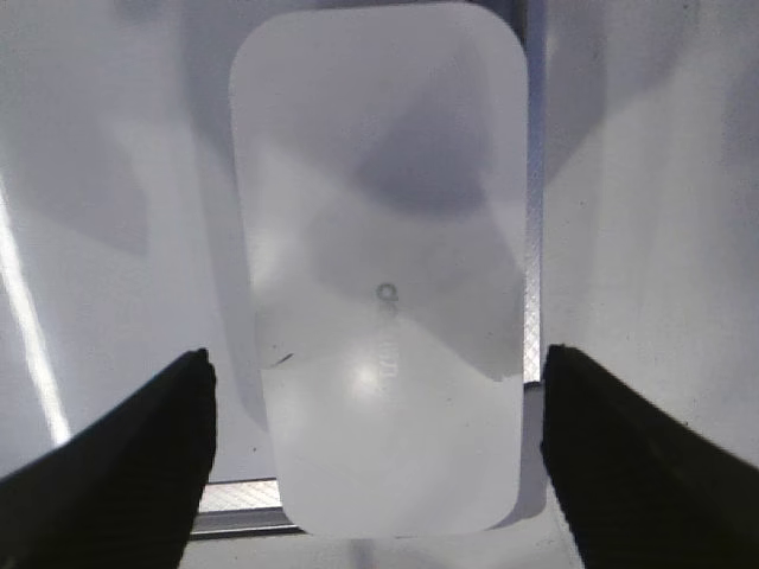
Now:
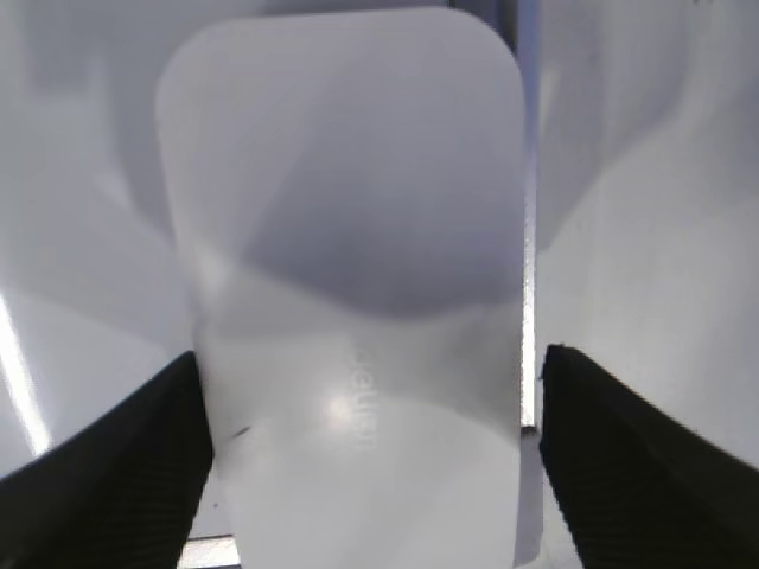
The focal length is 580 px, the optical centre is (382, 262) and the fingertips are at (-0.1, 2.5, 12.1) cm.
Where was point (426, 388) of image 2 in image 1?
[441, 332]
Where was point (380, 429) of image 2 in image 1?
[401, 369]
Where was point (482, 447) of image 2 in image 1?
[489, 401]
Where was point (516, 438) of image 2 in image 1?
[520, 391]
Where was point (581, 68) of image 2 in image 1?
[583, 56]
